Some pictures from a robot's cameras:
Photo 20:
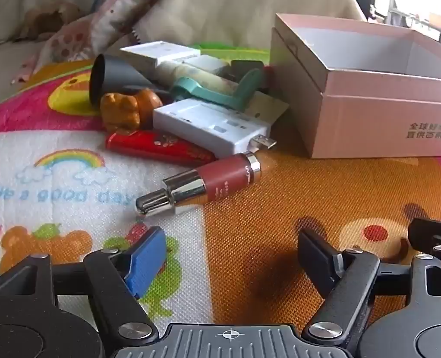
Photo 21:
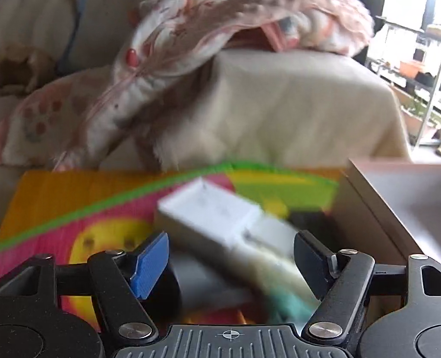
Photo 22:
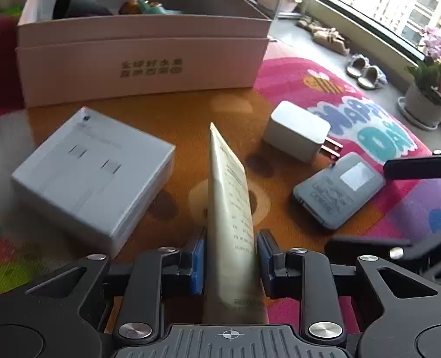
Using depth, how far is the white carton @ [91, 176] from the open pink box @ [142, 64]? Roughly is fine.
4 inches
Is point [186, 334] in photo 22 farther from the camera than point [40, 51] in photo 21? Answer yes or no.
No
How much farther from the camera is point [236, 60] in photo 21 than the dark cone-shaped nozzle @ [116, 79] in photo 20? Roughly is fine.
3 inches
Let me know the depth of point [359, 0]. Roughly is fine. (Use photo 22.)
75 inches
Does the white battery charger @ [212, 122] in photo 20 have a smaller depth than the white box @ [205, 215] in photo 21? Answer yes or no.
Yes
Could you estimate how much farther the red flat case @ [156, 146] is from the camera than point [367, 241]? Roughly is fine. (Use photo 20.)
2 inches
